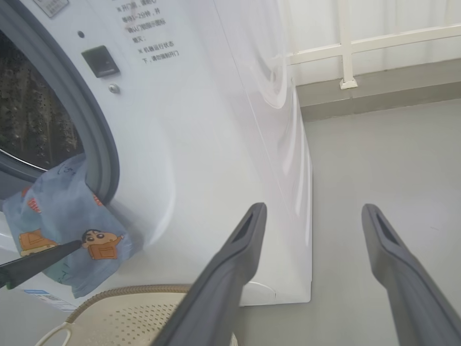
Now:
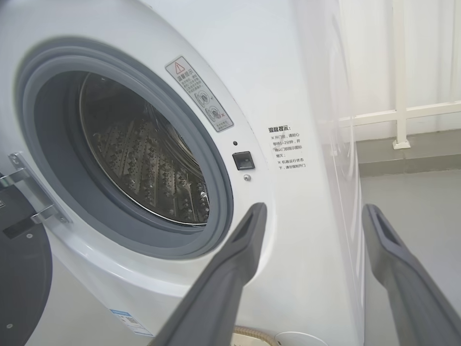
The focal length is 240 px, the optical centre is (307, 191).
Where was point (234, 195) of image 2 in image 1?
[106, 118]
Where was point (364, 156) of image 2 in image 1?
[309, 97]
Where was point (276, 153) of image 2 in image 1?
[132, 35]
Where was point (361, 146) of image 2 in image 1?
[307, 88]
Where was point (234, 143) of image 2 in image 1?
[80, 34]
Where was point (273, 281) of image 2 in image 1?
[190, 227]
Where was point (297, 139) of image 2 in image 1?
[155, 8]
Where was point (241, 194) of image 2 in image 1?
[113, 116]
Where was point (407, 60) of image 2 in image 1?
out of view
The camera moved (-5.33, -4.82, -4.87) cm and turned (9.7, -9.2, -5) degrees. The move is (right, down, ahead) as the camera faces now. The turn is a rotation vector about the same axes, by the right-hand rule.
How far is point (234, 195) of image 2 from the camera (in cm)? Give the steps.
Match in image 1: (106, 118)
Lens distortion: too large to triangulate
Estimated depth: about 31.0 cm
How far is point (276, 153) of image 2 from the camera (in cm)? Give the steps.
Match in image 1: (132, 35)
Lens distortion: too large to triangulate
Estimated depth: about 24.3 cm
